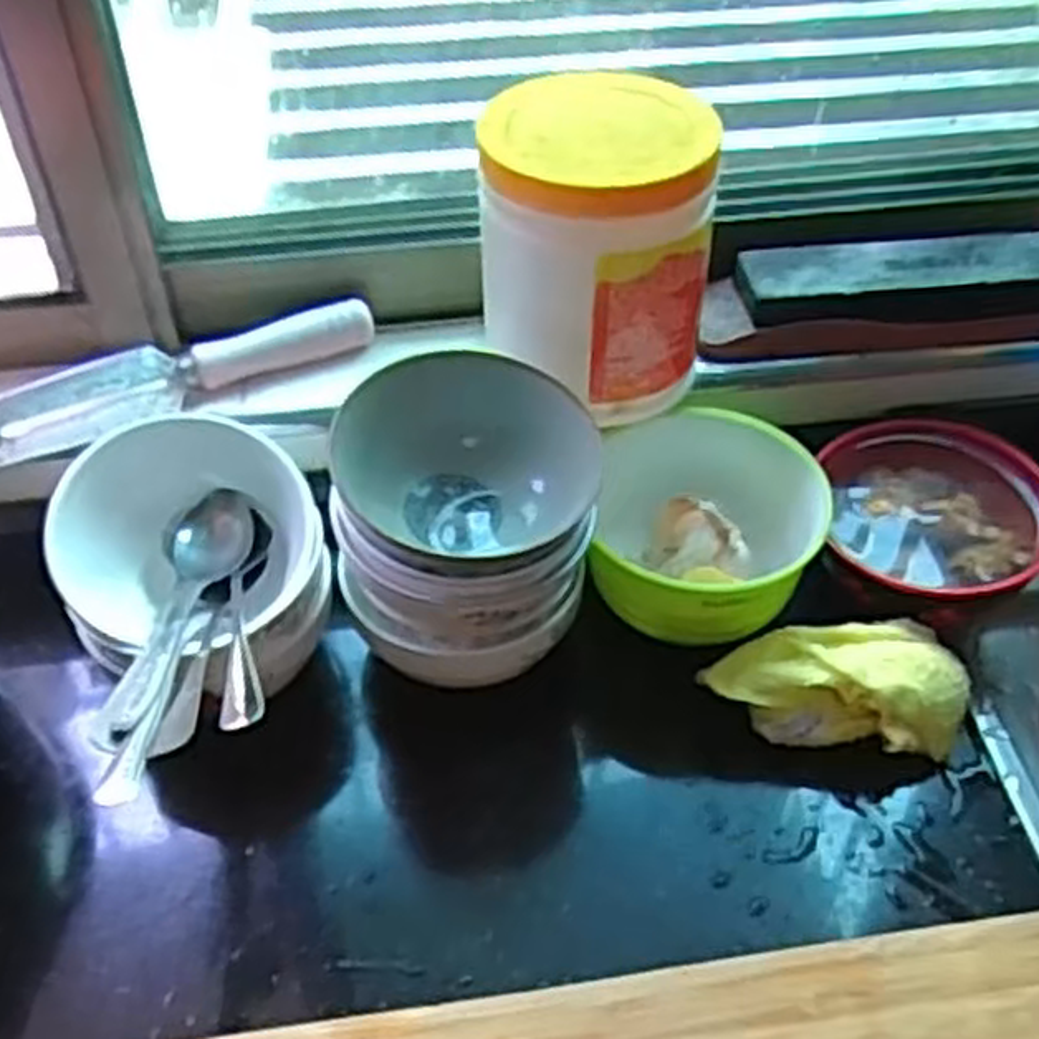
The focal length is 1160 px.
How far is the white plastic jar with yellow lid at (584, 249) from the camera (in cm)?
54.7
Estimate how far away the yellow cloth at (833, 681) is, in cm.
53.9
